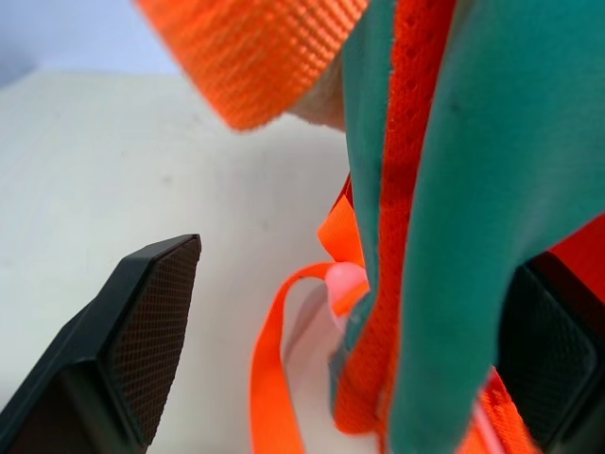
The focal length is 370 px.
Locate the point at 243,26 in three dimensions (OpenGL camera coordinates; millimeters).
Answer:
(-8, 28, -52)

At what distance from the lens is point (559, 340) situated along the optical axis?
6.5 cm

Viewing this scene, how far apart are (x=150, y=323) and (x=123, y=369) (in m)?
0.010

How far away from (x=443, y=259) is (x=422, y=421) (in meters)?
0.043

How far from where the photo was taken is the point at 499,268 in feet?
0.209

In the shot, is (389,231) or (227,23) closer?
(227,23)

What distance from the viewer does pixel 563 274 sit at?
69mm

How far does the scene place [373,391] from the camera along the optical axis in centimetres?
11.8

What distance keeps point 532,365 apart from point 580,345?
1.3cm

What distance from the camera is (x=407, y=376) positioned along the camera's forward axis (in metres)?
0.078

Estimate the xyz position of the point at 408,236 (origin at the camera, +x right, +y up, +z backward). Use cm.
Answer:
(2.1, -0.2, -7.0)

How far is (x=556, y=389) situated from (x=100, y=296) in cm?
8.5

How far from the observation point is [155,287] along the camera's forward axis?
0.071m

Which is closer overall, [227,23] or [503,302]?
[227,23]

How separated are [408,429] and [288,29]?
0.283ft

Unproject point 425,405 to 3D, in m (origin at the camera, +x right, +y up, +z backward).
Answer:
(0.028, -0.039, -0.080)

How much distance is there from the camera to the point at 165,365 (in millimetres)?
77

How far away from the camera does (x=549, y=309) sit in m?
0.066

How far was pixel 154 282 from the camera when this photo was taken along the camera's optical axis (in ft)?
0.233

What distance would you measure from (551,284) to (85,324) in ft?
0.271
